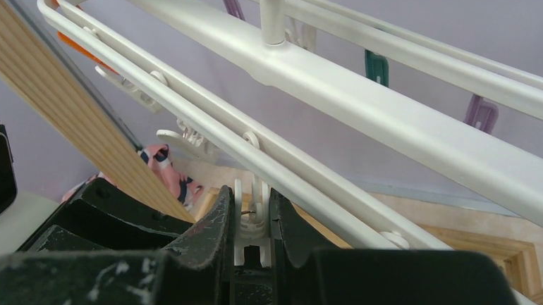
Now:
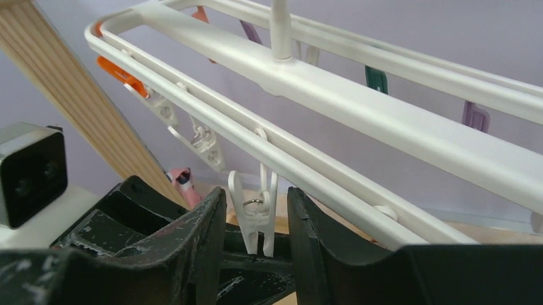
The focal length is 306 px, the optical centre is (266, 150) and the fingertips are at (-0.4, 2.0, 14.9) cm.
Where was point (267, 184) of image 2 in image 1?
[259, 193]
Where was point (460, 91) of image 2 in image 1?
[469, 84]
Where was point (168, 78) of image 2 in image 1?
[141, 66]
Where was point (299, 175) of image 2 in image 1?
[293, 189]
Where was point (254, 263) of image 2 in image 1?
[241, 276]
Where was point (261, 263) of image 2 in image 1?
[248, 275]
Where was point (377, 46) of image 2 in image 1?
[380, 28]
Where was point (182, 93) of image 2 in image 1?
[157, 83]
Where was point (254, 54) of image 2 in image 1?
[242, 36]
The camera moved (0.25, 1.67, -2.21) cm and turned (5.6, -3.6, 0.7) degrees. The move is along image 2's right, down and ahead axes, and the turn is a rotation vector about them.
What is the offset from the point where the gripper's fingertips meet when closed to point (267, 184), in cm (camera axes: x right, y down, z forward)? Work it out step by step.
Same point in image 1: (259, 193)
Lens distortion: small
With the camera's turn undone = (259, 193) rotated by (-5.6, 3.6, -0.7) degrees = (279, 224)
Shift in y = 224 − 184 = 40 px
Pixels from centre = 224 − 150 = 74 px
Depth = (focal length × move down − pixels from centre × move ahead) ÷ shift = (306 × 1.67 − 74 × (-2.21)) ÷ 40 = (511.02 − (-163.54)) ÷ 40 = 674.56 ÷ 40 = 16.9 cm
Right of the camera = (x − centre x) × depth ÷ focal length = (267 − 266) × 16.9 ÷ 306 = 0.1 cm
Down from the camera = (y − centre y) × depth ÷ focal length = (184 − 150) × 16.9 ÷ 306 = 1.9 cm
From the fingertips = (right, down, depth) − fingertips = (0.1, 1.9, 16.9) − (-0.4, 2.0, 14.9) = (0.5, -0.1, 2.0) cm
Would the fingertips close on that exact spot? maybe
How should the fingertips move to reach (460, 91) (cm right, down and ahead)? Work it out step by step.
Same point in image 1: (469, 84)
Lens distortion: small
With the camera's turn undone = (469, 84) rotated by (-5.6, 3.6, -0.7) degrees = (493, 110)
Shift in x = 493 − 460 = 33 px
Pixels from centre = 493 − 266 = 227 px
Depth = (focal length × move right − pixels from centre × move ahead) ÷ shift = (306 × 0.25 − 227 × (-2.21)) ÷ 33 = (76.5 − (-501.67)) ÷ 33 = 578.17 ÷ 33 = 17.5 cm
Right of the camera ≈ 11.3 cm
Down from the camera ≈ -3.4 cm
From the fingertips = (right, down, depth) − fingertips = (11.3, -3.4, 17.5) − (-0.4, 2.0, 14.9) = (11.7, -5.4, 2.6) cm
Would the fingertips close on that exact spot? no
